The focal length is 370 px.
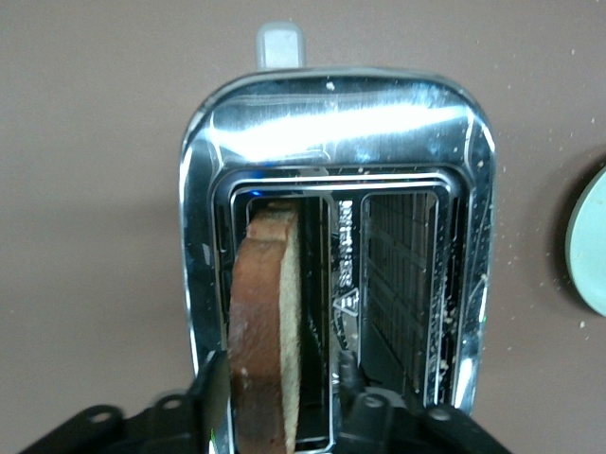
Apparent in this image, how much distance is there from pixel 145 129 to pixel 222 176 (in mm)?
200

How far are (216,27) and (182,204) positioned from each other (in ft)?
0.71

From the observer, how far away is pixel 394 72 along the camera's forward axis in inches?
6.20

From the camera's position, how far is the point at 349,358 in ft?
0.49

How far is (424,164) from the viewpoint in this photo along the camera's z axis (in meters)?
0.17

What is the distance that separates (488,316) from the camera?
0.40m

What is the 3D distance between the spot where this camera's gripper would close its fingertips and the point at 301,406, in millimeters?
47

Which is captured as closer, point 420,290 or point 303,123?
point 303,123

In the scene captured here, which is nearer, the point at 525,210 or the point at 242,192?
the point at 242,192

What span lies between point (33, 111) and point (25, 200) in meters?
0.08

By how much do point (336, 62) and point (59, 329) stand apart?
0.36 metres

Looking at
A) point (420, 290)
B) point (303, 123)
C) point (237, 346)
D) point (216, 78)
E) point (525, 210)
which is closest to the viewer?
point (237, 346)

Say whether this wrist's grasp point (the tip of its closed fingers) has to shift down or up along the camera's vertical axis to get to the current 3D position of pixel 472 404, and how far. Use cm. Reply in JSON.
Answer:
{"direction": "down", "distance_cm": 3.4}

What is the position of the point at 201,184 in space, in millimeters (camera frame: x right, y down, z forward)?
(-45, -20, 157)

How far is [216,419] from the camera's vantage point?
13.9 cm

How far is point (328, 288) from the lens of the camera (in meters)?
0.18

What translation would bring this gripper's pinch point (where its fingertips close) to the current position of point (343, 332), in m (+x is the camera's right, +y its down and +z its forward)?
(0.029, -0.011, 0.020)

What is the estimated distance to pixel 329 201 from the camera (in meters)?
0.17

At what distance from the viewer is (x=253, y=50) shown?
0.31m

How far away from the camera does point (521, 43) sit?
1.104 ft

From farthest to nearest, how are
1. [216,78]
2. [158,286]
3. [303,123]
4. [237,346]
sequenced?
[158,286] → [216,78] → [303,123] → [237,346]

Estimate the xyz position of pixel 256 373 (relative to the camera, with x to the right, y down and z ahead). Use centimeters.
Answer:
(-1.7, 5.0, 12.8)

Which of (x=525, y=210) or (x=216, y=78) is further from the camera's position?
(x=525, y=210)

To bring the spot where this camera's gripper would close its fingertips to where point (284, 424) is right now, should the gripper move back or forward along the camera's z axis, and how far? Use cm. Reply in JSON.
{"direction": "back", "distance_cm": 2.8}

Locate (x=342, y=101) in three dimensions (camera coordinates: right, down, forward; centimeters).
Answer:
(1.5, -5.5, 15.5)

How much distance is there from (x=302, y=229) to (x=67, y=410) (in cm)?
35.7

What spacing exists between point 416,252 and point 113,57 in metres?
0.29
